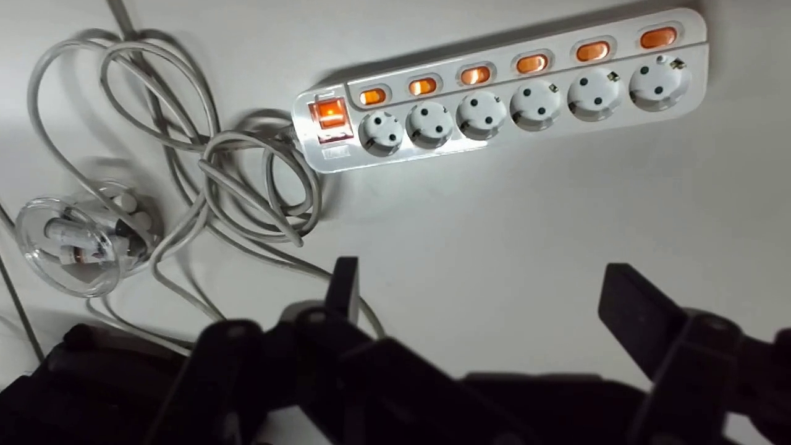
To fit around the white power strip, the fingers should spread 7.6 centimeters.
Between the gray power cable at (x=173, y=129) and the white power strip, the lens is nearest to the white power strip.
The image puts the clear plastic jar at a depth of 47.9 centimeters.
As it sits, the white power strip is 4.3 centimeters tall.
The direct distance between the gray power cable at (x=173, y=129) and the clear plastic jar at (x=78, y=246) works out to 16.2 centimeters.
